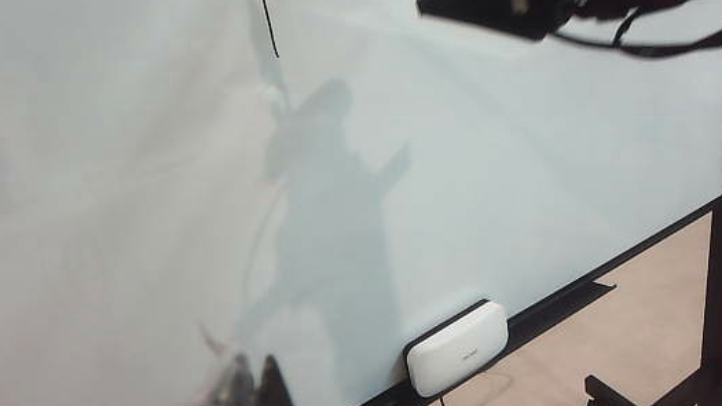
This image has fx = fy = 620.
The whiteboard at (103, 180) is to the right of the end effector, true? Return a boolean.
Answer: false
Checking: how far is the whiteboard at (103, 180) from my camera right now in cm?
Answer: 48.0 centimeters
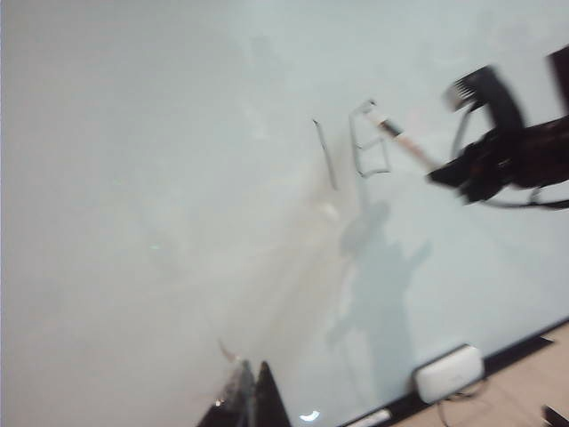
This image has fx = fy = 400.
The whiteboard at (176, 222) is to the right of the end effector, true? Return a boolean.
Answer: false
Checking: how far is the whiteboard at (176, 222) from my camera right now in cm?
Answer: 51.4 centimeters
